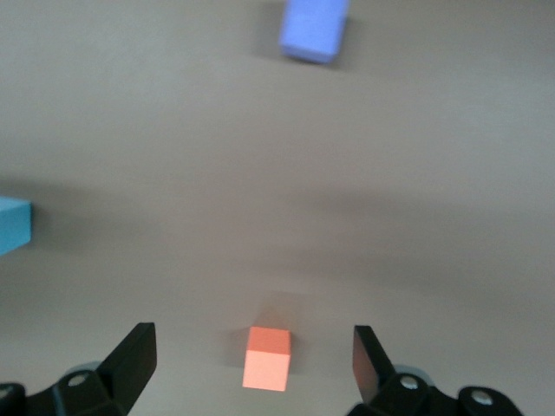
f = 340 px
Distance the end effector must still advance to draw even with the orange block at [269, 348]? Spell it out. Twenty-nine centimetres
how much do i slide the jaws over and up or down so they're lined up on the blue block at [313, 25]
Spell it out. Right five centimetres, up twenty-three centimetres
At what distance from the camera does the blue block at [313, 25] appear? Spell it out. Thirty-six centimetres
